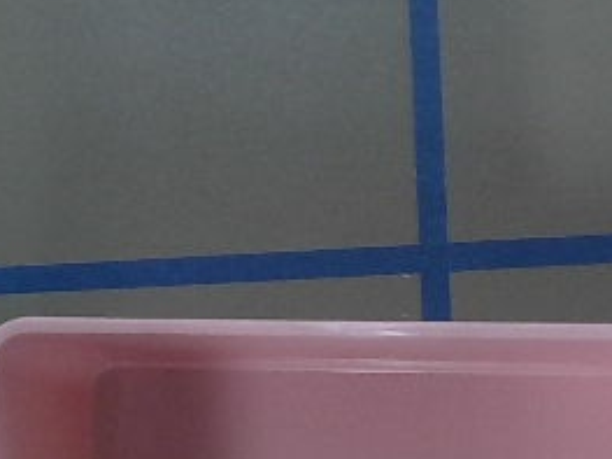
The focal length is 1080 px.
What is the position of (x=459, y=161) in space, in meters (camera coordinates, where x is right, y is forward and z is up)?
(0.054, 0.393, 0.023)

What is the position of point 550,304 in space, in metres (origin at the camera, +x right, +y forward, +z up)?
(0.085, 0.386, -0.027)

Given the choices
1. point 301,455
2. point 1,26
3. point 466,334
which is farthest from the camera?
point 1,26

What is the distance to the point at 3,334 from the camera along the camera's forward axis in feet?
0.928

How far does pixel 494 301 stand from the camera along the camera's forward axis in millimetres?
387

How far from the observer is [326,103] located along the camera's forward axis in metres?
0.396

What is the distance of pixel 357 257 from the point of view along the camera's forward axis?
0.389 meters

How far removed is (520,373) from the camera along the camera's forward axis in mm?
379

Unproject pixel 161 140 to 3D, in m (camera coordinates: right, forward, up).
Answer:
(-0.053, 0.395, 0.032)

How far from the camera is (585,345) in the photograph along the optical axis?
0.954ft

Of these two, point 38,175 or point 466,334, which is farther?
point 38,175

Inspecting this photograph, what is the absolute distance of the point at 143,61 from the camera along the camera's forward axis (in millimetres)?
399

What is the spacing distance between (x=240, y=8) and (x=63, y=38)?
2.59 inches

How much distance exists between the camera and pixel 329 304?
38.7cm

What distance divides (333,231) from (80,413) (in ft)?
0.363

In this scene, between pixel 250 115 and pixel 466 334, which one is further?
pixel 250 115

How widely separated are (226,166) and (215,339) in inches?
4.43

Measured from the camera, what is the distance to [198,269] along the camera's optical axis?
38.9 centimetres

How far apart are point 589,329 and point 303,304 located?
128 mm

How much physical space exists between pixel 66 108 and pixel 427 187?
0.440 feet

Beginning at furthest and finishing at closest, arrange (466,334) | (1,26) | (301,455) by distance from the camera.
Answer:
1. (1,26)
2. (301,455)
3. (466,334)

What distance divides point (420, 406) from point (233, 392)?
6.5 centimetres
